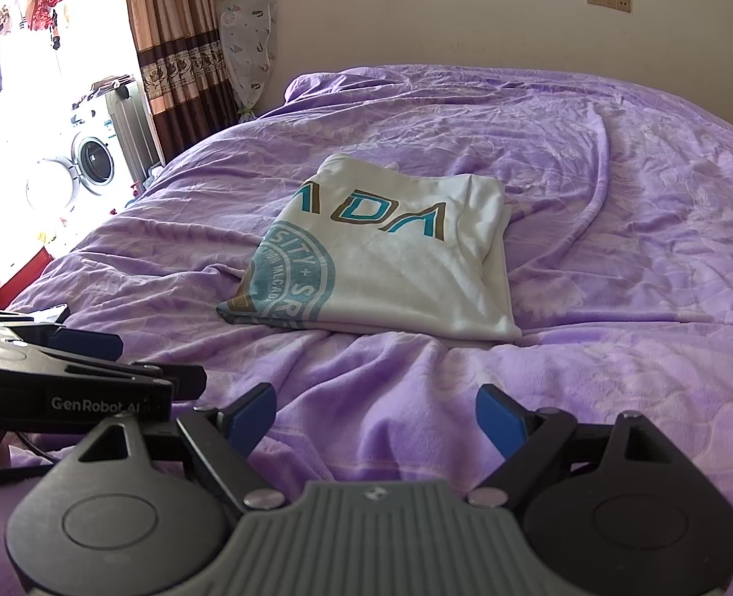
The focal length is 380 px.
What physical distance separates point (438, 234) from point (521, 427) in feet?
0.955

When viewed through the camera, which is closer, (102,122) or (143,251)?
(143,251)

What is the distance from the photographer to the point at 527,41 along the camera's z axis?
1.479 meters

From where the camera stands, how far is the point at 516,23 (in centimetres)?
143.4

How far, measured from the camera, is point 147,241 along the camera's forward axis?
422 millimetres

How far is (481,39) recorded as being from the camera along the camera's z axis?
5.073ft

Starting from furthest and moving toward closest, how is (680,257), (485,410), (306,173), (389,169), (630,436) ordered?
(306,173) > (389,169) > (680,257) > (485,410) > (630,436)

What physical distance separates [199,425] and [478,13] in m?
2.098

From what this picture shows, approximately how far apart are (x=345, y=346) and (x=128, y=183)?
215.5 centimetres

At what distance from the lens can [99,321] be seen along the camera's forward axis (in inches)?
10.11

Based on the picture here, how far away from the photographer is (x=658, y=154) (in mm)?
512

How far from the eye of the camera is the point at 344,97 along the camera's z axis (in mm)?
826

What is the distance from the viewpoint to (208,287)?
1.112 feet

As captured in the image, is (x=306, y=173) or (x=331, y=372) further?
(x=306, y=173)

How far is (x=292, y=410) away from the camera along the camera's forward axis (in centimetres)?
19.6

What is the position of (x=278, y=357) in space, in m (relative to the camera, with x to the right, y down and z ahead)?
(-0.061, 0.041, 0.257)

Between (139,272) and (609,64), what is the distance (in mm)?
2164

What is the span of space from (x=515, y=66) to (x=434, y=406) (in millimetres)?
2017

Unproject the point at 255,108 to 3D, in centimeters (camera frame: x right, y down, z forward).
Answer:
(-67.2, -113.2, 201.2)

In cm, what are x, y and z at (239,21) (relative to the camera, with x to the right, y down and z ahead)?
(-69.6, -148.3, 156.0)

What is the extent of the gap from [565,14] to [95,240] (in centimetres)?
210.9

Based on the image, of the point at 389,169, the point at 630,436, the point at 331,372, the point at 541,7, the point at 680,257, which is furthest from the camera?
the point at 541,7

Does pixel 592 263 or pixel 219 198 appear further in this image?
pixel 219 198
